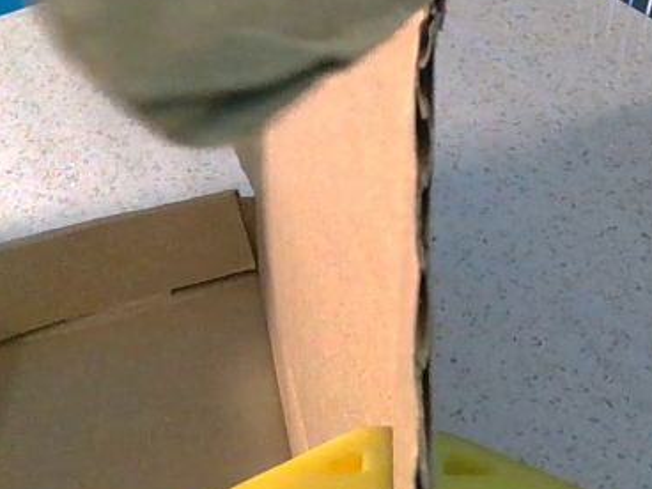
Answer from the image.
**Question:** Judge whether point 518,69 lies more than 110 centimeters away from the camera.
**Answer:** no

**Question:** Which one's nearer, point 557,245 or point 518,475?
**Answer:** point 518,475

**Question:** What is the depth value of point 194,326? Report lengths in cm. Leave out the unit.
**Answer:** 37.7

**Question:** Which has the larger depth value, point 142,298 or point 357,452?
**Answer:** point 142,298

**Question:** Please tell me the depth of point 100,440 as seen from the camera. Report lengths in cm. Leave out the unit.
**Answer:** 34.2

